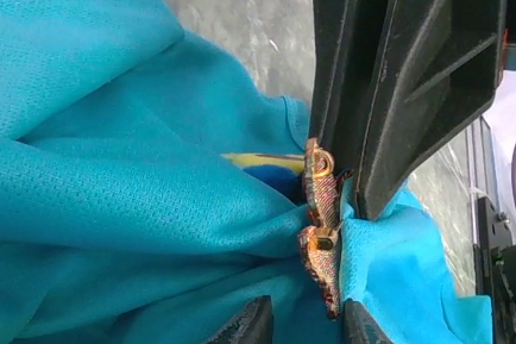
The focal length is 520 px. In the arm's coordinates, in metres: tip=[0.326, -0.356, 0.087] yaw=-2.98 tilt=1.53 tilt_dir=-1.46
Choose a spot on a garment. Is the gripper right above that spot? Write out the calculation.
Garment: at (54, 237)
Where the gripper would land: (307, 309)
Offset right in the picture: about -0.065 m
Offset up in the picture: about 0.000 m
Picture right, in the arm's axes = (cos(yaw), sin(yaw)) = (cos(-2.98), sin(-2.98)) = (-0.987, -0.161)
Picture up, in the arm's axes = (-sin(yaw), cos(yaw)) = (0.161, -0.987)
Move = offset right * picture right + offset up * picture up = -0.065 * (-0.987, -0.161) + 0.000 * (0.161, -0.987) = (0.064, 0.010) m
Goal = tip + move = (0.326, -0.356) + (0.064, 0.010) = (0.390, -0.346) m
Distance to move = sqrt(0.064^2 + 0.010^2) = 0.065 m
Lined up (within 0.02 m)? 0.065 >= 0.02, so no
